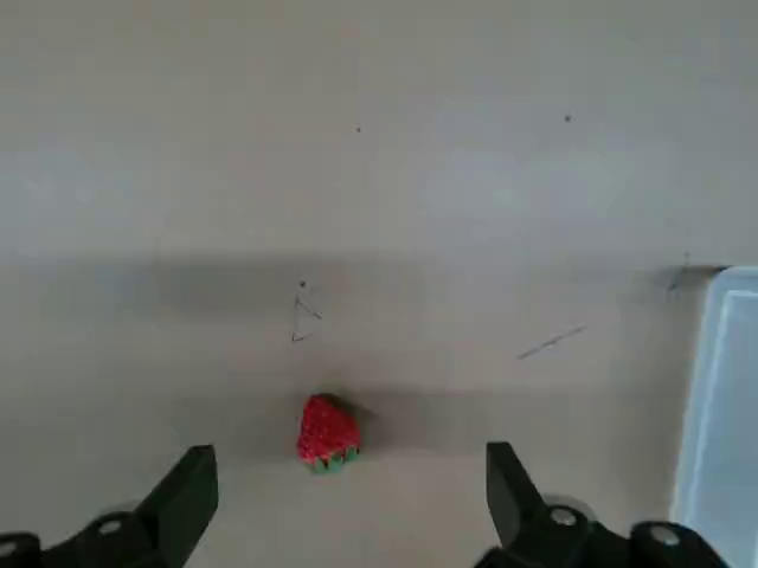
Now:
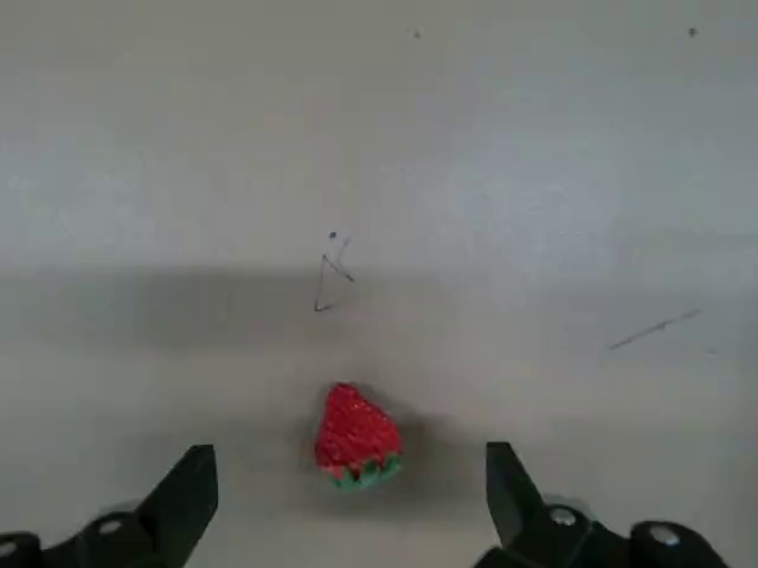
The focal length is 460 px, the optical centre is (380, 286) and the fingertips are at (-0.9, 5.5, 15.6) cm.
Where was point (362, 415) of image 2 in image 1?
[330, 419]
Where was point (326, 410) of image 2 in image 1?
[303, 416]
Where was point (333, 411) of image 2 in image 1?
[308, 417]
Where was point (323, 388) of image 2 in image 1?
[302, 399]
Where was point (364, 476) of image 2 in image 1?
[331, 464]
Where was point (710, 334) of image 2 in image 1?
[592, 345]
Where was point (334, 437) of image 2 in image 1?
[309, 436]
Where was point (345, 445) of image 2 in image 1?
[317, 442]
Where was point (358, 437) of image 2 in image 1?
[327, 436]
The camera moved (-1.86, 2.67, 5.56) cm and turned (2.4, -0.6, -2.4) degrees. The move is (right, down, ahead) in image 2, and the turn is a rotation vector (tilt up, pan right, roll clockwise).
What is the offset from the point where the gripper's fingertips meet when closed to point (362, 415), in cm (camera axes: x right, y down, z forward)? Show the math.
In image 1: (330, 419)
Lens distortion: small
Without the rotation = (330, 419) rotated by (-2.4, 0.6, 2.4) degrees = (328, 438)
Shift in x = 328 - 362 = -34 px
Pixels from centre = 328 - 380 = -52 px
Depth = (focal length * move right - pixels from centre * move ahead) / shift = (460 * (-1.86) - (-52) * 5.56) / (-34) = (-855.6 - (-289.12)) / (-34) = -566.48 / (-34) = 16.7 cm
Right of the camera = (x - centre x) * depth / focal length = (362 - 380) * 16.7 / 460 = -0.7 cm
Down from the camera = (y - centre y) * depth / focal length = (415 - 286) * 16.7 / 460 = 4.7 cm
From the fingertips = (right, down, depth) - fingertips = (-0.7, 4.7, 16.7) - (-0.9, 5.5, 15.6) = (0.2, -0.8, 1.1) cm
Between the fingers? maybe
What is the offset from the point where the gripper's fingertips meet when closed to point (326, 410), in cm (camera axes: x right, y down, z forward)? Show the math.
In image 1: (303, 416)
Lens distortion: small
Without the rotation = (303, 416) rotated by (-2.4, 0.6, 2.4) degrees = (301, 434)
Shift in x = 301 - 326 = -25 px
Pixels from centre = 301 - 380 = -79 px
Depth = (focal length * move right - pixels from centre * move ahead) / shift = (460 * (-1.86) - (-79) * 5.56) / (-25) = (-855.6 - (-439.24)) / (-25) = -416.36 / (-25) = 16.7 cm
Right of the camera = (x - centre x) * depth / focal length = (326 - 380) * 16.7 / 460 = -2.0 cm
Down from the camera = (y - centre y) * depth / focal length = (410 - 286) * 16.7 / 460 = 4.5 cm
From the fingertips = (right, down, depth) - fingertips = (-2.0, 4.5, 16.7) - (-0.9, 5.5, 15.6) = (-1.1, -1.0, 1.1) cm
Between the fingers? maybe
